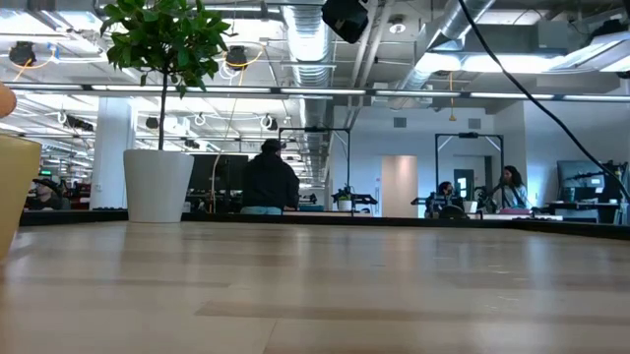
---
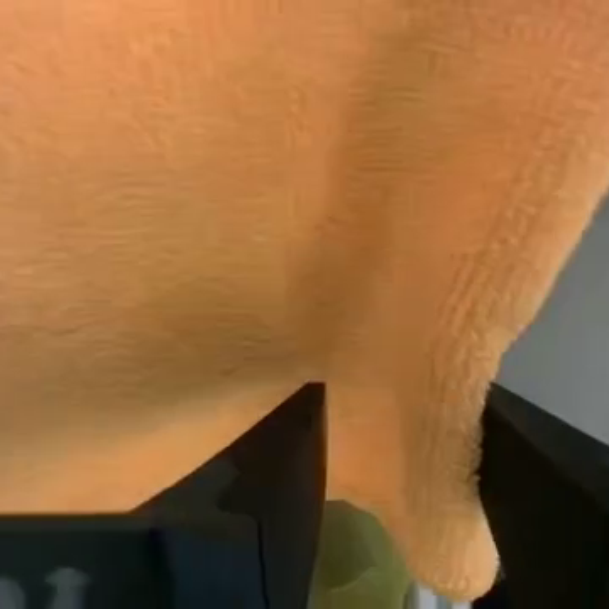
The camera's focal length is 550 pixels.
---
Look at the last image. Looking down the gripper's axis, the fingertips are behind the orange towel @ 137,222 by 2.1 centimetres.
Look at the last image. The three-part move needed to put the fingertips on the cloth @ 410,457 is 0.3 centimetres to the right, 0.9 centimetres down and 0.5 centimetres back.
